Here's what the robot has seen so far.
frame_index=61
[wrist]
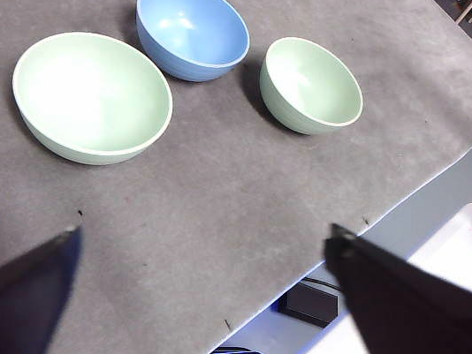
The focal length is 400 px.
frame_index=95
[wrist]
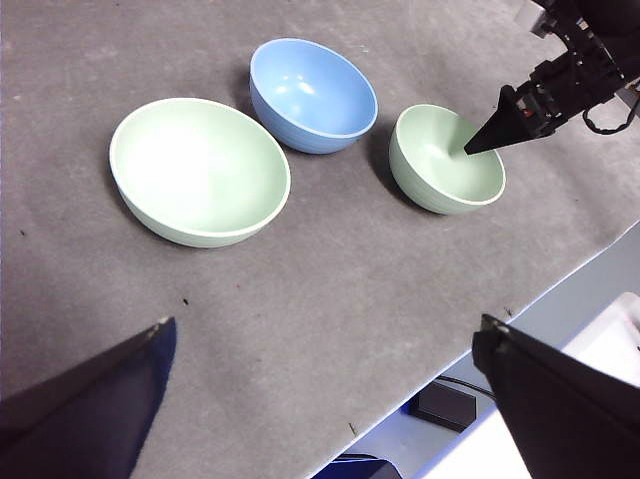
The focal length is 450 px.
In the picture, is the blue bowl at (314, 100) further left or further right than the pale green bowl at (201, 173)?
right
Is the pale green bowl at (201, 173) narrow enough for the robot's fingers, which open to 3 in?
No.
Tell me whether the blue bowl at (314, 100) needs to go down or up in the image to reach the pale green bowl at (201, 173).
down
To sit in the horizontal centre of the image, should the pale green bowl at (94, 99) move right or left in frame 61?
right
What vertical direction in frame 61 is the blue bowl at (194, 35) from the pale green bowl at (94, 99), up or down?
up
